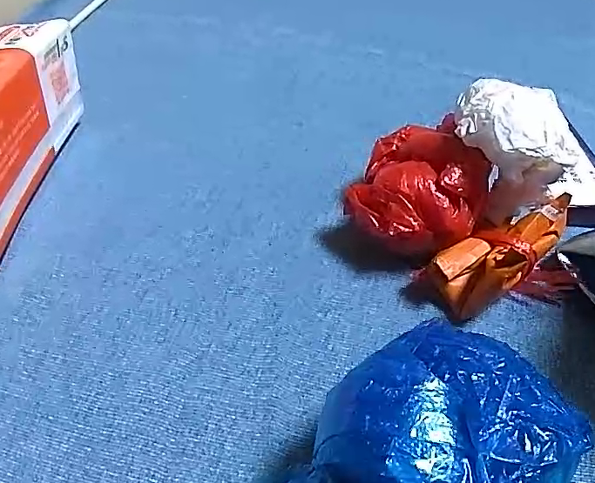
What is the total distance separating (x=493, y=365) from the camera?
4.57 inches

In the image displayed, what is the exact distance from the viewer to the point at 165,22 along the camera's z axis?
15.83 inches

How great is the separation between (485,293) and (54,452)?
16.9cm

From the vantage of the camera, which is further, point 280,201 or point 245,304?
point 280,201

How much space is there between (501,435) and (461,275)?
0.102 m

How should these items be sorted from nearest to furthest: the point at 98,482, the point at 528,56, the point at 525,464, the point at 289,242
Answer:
the point at 525,464 → the point at 98,482 → the point at 289,242 → the point at 528,56

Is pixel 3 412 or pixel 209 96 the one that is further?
pixel 209 96

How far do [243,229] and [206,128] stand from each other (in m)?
0.085

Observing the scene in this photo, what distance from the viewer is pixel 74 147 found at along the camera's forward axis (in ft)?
0.912

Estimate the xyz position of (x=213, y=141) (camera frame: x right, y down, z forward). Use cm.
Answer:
(-4.5, -5.3, 27.6)

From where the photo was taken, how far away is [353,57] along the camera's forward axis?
355 millimetres

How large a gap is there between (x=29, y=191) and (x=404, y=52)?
0.260 metres

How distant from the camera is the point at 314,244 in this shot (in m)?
0.223

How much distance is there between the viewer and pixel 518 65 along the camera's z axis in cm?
37.3

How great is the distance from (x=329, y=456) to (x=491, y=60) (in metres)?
0.351

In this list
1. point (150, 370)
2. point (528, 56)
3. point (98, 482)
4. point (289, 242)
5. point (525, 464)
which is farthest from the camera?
point (528, 56)

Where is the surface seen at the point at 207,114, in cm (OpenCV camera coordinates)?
(-5.3, -7.3, 29.6)

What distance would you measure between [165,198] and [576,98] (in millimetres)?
289

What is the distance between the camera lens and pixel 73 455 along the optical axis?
157mm

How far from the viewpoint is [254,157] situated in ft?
0.873

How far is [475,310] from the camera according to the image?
197 mm

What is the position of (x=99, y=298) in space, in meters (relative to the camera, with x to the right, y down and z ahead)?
(-0.080, 0.018, 0.204)
